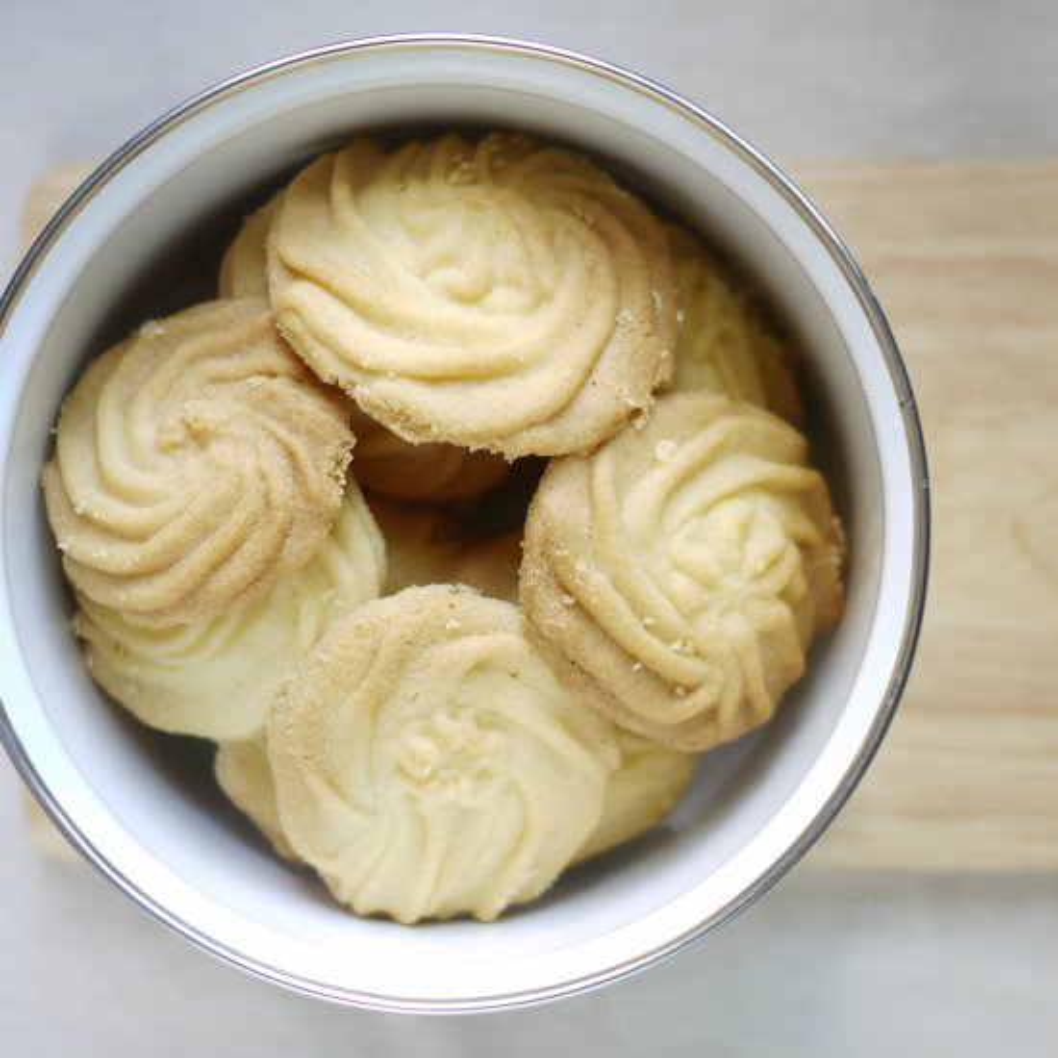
Query: What distance separates point (181, 285) from the pale yellow cookie at (476, 293)? Tell me briefly.
Result: The distance is about 0.051 m.
Query: Distance, point (262, 660) to point (724, 464)? Tell me briefly.
Result: 0.070 m
Query: What's the distance from my viewpoint to the pale yellow cookie at (476, 293)? Tell me briefly.
Result: Estimated at 0.305 m.
